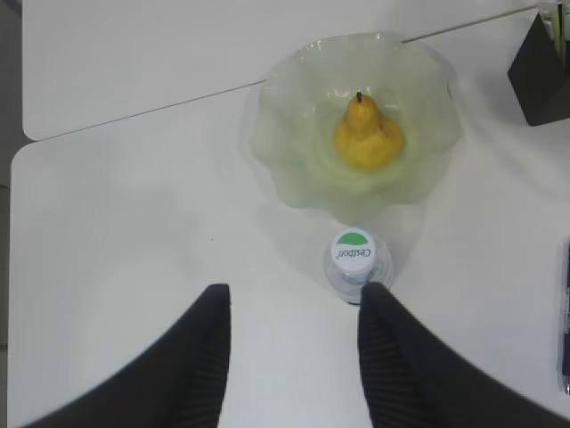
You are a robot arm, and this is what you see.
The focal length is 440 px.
What's the camera's distance to the bottle cap located at (354, 251)?
Options: 0.434 m | 0.302 m
0.302 m
What's the camera's distance to the surface at (201, 333)?
Options: 0.090 m | 0.195 m
0.090 m
What's the camera's distance to the surface at (458, 375)?
Options: 0.038 m | 0.076 m
0.076 m
What's the camera's distance to the surface at (232, 374)?
Options: 0.222 m | 0.322 m | 0.466 m
0.466 m
What's the camera's distance to the surface at (494, 70)?
Options: 0.967 m | 0.511 m | 0.270 m | 1.831 m
0.511 m
What's the camera's distance to the surface at (73, 173)?
Options: 1.039 m | 0.578 m
0.578 m
I want to know how far the surface at (71, 13) is from the camera.
Options: 0.662 m | 0.399 m | 0.241 m
0.662 m
